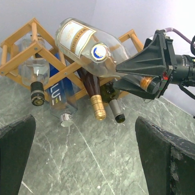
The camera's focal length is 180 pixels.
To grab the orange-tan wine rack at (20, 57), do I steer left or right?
left
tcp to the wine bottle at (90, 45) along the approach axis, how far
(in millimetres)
212 millimetres
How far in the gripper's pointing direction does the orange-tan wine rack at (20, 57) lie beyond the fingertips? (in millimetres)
245 millimetres
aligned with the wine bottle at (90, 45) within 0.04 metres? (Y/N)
N
